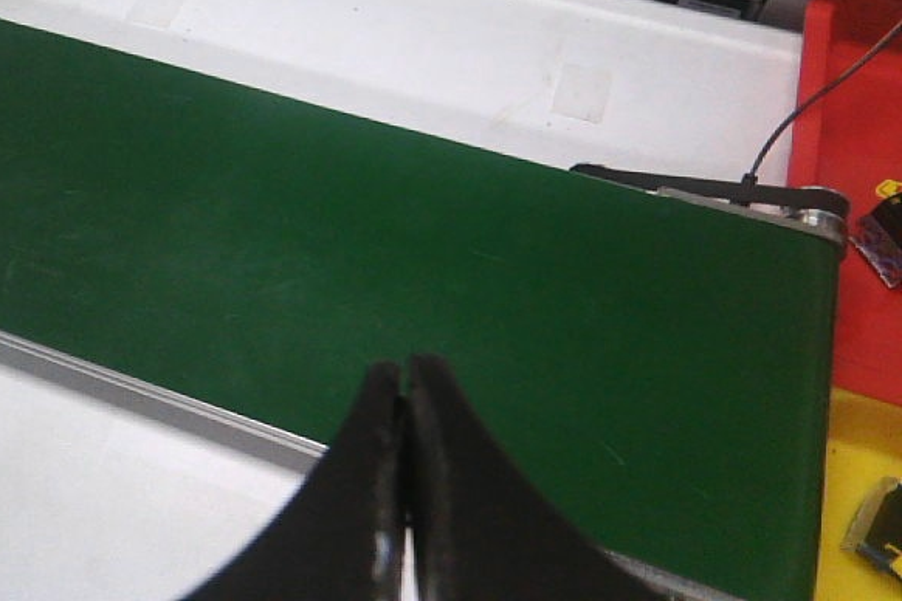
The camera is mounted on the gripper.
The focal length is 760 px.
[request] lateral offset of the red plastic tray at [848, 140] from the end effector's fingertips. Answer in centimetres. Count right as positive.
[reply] 24.0
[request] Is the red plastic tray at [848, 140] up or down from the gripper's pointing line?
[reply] down
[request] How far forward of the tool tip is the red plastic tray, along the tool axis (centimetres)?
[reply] 31.3
